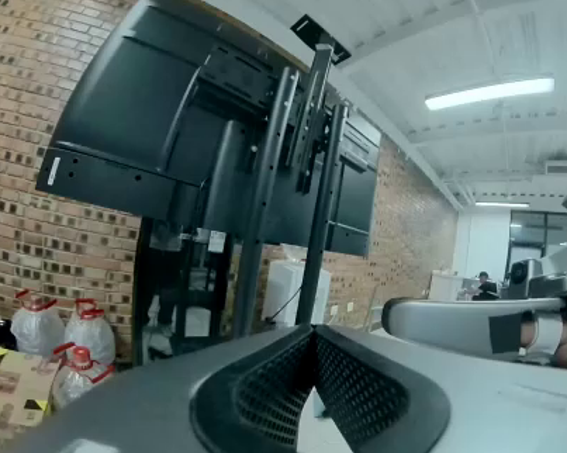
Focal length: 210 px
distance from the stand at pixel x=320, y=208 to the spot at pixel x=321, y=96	0.38 m.
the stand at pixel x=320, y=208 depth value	0.61 m.
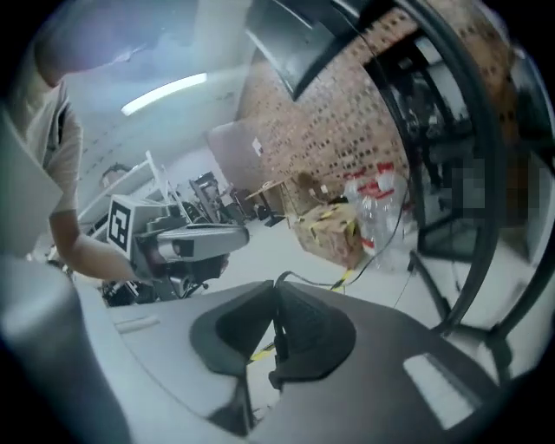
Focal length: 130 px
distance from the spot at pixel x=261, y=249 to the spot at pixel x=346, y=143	1.54 m.
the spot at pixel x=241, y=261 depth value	1.65 m.
